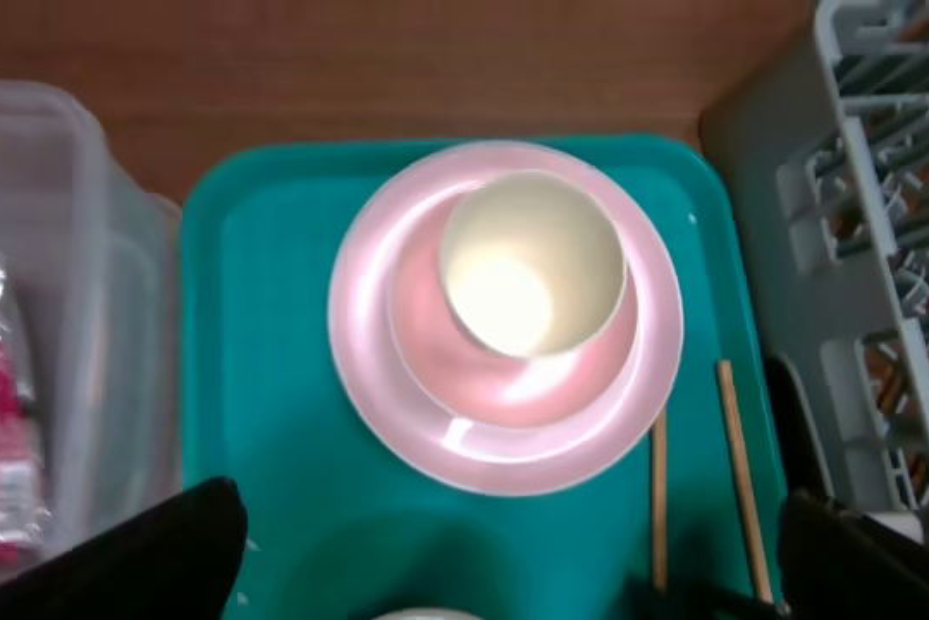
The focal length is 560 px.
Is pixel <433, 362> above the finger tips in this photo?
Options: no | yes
yes
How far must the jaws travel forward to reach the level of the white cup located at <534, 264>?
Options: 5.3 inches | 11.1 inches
5.3 inches
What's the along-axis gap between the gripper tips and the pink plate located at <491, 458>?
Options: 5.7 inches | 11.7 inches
5.7 inches
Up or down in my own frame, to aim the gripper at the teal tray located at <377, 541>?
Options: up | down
down
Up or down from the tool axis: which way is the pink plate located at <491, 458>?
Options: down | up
down
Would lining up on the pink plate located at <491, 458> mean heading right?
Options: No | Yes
No
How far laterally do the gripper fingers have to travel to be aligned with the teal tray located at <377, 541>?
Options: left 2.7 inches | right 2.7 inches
left 2.7 inches
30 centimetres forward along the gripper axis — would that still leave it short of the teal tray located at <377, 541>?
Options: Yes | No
No
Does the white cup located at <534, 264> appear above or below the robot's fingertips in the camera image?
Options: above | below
above
